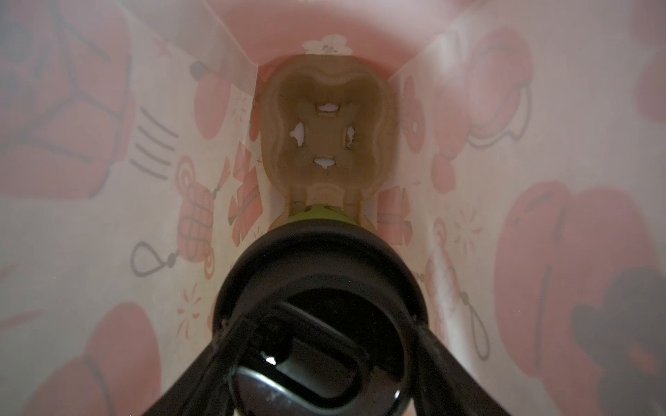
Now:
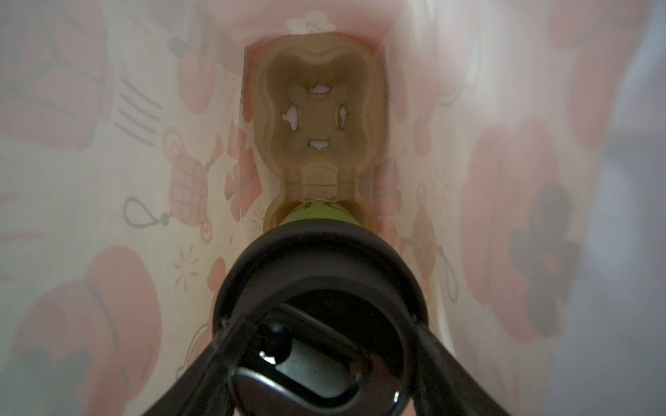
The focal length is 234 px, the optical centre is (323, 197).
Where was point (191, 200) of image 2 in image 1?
[198, 233]
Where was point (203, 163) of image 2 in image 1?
[211, 191]
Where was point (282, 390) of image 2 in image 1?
moved
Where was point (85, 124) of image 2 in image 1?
[98, 166]
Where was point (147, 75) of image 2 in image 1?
[166, 102]
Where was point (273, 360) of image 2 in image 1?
moved
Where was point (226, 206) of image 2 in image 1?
[229, 232]
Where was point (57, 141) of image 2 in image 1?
[66, 191]
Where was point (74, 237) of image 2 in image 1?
[77, 304]
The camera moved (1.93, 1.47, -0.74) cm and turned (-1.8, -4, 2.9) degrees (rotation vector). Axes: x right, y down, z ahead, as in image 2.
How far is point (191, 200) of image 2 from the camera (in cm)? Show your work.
Same point in image 1: (198, 233)
Lens distortion: small
Corrected for the turn = (198, 233) rotated by (1.8, 4, -2.9) degrees = (220, 230)
Disparity in y = 230 - 200 = 30 px
Pixels from centre = 230 - 197 = 33 px
Depth = (focal length * move down - pixels from centre * move ahead) / disparity = (234 * 1.47 - 33 * (-0.74)) / 30 = (343.98 - (-24.42)) / 30 = 368.4 / 30 = 12.3 cm
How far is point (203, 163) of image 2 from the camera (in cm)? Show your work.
Same point in image 1: (211, 191)
Lens distortion: small
Corrected for the turn = (211, 191) rotated by (1.8, 4, -2.9) degrees = (230, 189)
Disparity in x = 230 - 203 = 27 px
Pixels from centre = 230 - 323 = -93 px
Depth = (focal length * move right - pixels from centre * move ahead) / disparity = (234 * 1.93 - (-93) * (-0.74)) / 27 = (451.62 - 68.82) / 27 = 382.8 / 27 = 14.2 cm
